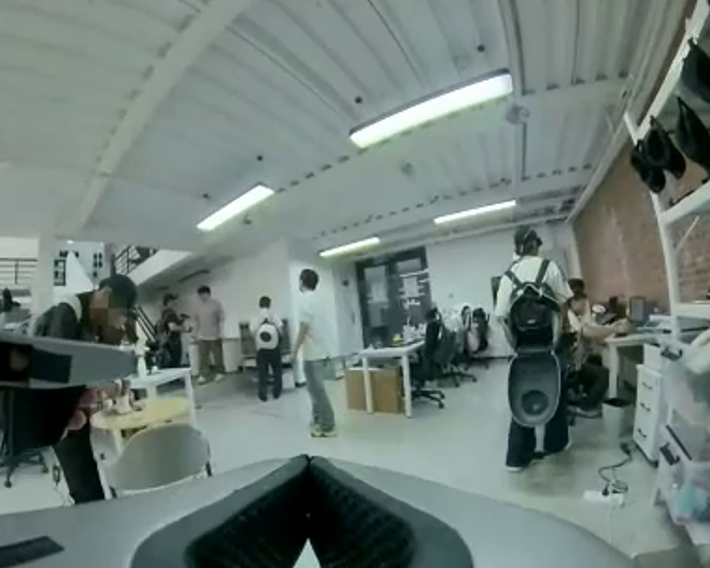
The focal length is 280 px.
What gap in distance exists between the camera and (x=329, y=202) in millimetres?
4252

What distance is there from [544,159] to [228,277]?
5847mm

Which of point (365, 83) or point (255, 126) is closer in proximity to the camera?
point (365, 83)

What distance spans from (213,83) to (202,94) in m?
0.15

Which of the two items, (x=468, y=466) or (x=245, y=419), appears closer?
(x=468, y=466)

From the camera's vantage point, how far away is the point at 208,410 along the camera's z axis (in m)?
3.54

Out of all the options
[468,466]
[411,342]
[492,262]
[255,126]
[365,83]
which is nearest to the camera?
[468,466]

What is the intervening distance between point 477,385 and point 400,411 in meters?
1.48

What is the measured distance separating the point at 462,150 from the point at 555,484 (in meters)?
3.30

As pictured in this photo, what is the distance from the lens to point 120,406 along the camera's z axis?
1.15 metres

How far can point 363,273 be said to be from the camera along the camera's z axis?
19.702 ft

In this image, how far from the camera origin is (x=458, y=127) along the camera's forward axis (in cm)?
271.2

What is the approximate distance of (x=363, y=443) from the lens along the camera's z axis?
2317 millimetres

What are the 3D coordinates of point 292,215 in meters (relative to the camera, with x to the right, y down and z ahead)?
(-0.993, -1.123, 4.499)

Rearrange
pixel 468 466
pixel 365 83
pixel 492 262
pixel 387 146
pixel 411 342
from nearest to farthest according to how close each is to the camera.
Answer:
pixel 468 466 → pixel 365 83 → pixel 387 146 → pixel 411 342 → pixel 492 262

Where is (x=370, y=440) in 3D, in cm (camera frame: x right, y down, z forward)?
(18.1, 144.4, 240.4)

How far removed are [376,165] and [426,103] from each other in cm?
146.1

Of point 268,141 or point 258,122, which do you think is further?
point 268,141

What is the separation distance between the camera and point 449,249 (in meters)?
5.46

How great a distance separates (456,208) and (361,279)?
7.857ft

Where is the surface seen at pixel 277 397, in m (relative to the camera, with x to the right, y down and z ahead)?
(-1.201, 1.776, 4.092)

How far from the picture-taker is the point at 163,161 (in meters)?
2.41

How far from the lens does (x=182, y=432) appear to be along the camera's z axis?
2.918ft
